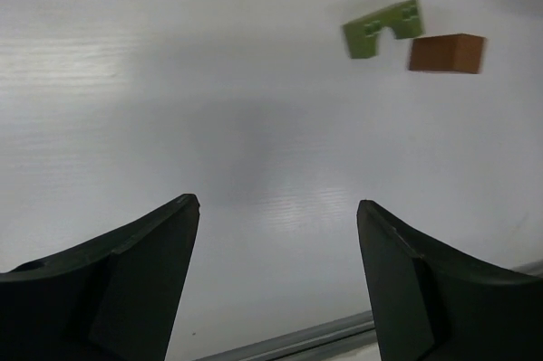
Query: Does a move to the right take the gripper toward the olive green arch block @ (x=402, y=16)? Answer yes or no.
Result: Yes
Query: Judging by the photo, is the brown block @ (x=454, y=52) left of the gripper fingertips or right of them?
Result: right
